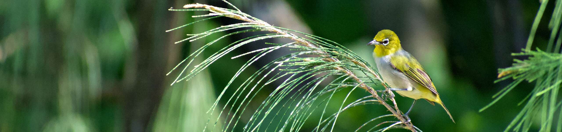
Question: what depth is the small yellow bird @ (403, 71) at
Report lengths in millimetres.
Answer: 553 mm.

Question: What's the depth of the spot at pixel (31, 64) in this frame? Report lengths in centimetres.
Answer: 70.6 cm.

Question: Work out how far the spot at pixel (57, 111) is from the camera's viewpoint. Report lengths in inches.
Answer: 29.2 in.

